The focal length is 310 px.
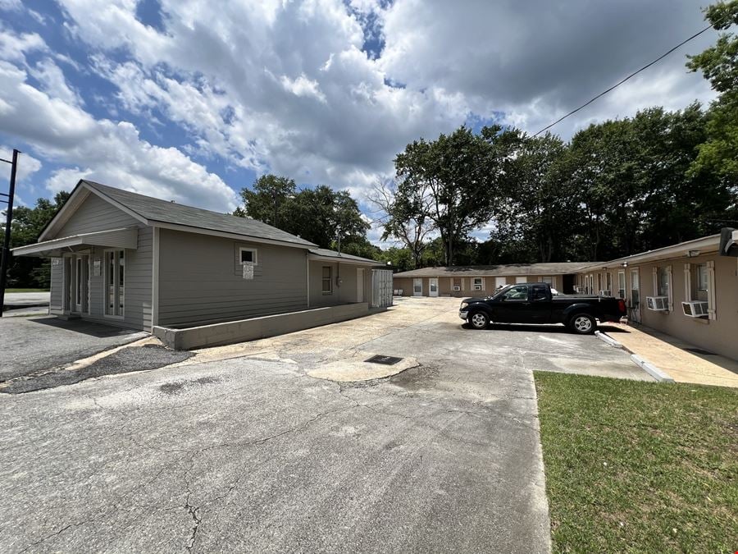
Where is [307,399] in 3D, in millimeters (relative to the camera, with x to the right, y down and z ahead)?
(-897, 1771, 4512)

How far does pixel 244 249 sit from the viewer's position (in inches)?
426

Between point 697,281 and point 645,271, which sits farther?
point 645,271

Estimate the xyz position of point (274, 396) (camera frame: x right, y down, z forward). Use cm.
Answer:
(-141, 177, 463)

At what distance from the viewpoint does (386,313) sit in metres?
17.5

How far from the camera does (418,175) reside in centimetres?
4112

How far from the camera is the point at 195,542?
1961 millimetres

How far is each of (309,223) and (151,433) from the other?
3726cm

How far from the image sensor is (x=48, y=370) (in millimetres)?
5535

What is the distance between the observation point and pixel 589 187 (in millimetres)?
36875

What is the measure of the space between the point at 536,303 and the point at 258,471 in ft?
35.2

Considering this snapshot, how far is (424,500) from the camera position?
7.89 feet

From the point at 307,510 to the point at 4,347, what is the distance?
8811 millimetres

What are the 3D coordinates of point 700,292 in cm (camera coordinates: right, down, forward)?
(865, 41, 812)

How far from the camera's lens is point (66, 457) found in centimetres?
294

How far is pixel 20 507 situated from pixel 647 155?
45773 millimetres

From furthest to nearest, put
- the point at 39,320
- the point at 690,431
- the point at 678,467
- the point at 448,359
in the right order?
the point at 39,320 > the point at 448,359 > the point at 690,431 > the point at 678,467

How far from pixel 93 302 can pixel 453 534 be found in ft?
41.6

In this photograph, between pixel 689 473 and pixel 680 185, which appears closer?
pixel 689 473

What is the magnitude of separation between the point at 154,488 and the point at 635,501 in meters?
3.72

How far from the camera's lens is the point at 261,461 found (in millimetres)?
2916

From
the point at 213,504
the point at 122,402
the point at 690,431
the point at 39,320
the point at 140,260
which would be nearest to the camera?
the point at 213,504

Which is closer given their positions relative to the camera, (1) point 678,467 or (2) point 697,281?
(1) point 678,467
